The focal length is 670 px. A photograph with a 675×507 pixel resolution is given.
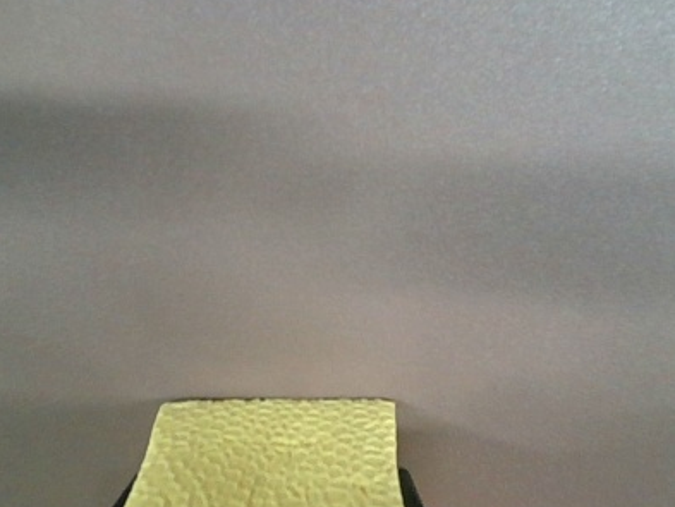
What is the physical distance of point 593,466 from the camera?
0.569ft

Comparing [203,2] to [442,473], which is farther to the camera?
[442,473]

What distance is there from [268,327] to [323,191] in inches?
1.44

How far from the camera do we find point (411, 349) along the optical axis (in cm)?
16.5

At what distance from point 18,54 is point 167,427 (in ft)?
0.298

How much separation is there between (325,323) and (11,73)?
3.66 inches

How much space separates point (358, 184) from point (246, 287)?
3.7 centimetres

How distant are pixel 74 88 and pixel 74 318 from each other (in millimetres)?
57

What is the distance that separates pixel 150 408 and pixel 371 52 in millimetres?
105

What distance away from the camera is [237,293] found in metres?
0.162

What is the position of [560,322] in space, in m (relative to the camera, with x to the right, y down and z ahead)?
(0.054, 0.017, 0.162)

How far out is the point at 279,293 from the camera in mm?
161

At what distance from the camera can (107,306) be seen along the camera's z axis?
0.539ft

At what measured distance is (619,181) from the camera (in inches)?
5.99

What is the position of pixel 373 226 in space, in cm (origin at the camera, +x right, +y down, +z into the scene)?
(0.8, -0.6, 15.6)

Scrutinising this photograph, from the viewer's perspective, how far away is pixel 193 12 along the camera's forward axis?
0.471 ft

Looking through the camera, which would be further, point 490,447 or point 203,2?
point 490,447

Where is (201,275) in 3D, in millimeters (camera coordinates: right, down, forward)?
(-33, 5, 161)

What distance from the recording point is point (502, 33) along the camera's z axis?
14.4cm

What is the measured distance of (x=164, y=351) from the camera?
167 mm
